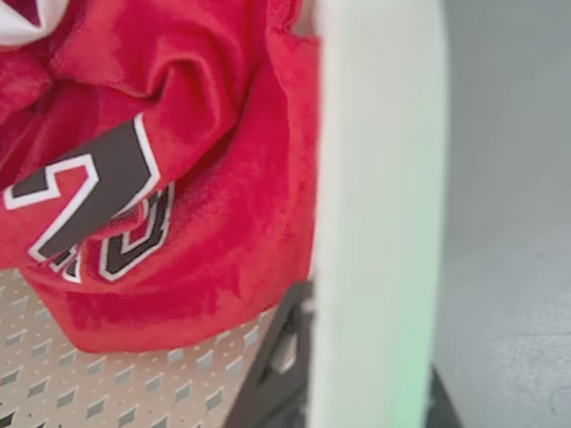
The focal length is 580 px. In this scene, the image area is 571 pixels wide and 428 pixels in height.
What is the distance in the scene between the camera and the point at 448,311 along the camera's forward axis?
249 mm

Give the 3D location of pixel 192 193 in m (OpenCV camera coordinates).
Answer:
(-0.032, -0.007, 0.201)

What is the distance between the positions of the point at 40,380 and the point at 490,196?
0.179 meters

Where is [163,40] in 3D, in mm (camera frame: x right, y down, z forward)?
(-38, -54, 191)

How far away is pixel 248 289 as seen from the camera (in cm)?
20.2

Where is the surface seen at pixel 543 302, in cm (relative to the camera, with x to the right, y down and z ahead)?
(10.6, 3.6, 23.1)

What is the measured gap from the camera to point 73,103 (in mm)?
204

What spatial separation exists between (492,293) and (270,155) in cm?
11.4

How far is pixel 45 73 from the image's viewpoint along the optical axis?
201 mm

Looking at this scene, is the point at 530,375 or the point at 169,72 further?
the point at 530,375

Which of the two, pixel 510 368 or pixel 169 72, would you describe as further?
pixel 510 368

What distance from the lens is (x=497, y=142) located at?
219 millimetres

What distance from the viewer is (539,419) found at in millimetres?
248

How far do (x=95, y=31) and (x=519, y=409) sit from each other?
22.8 centimetres

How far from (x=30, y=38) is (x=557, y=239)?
0.653 feet

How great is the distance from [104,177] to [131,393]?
7.3 centimetres

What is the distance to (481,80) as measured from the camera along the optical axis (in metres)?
0.215

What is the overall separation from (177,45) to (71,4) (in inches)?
1.51

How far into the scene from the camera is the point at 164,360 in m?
0.207

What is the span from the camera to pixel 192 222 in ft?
0.655
